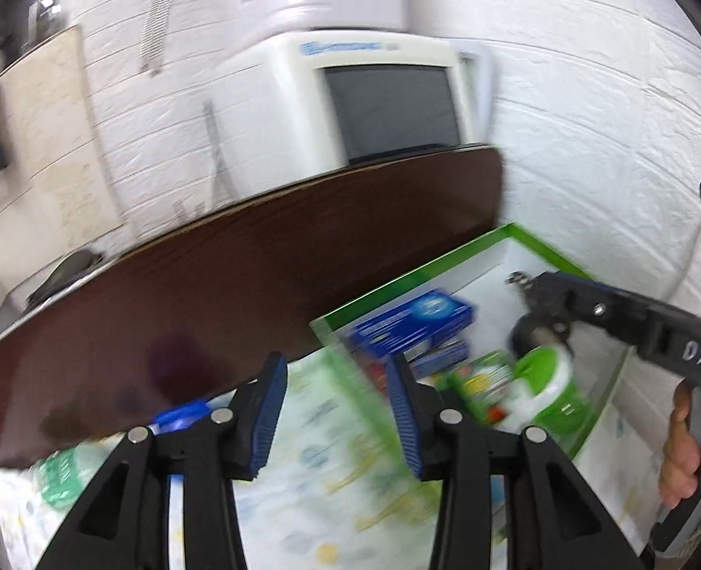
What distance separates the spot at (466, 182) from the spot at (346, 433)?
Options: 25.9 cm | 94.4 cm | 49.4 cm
25.9 cm
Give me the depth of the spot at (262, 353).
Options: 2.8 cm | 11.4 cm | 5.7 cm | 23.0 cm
23.0 cm
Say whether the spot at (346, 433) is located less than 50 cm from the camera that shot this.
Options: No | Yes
Yes
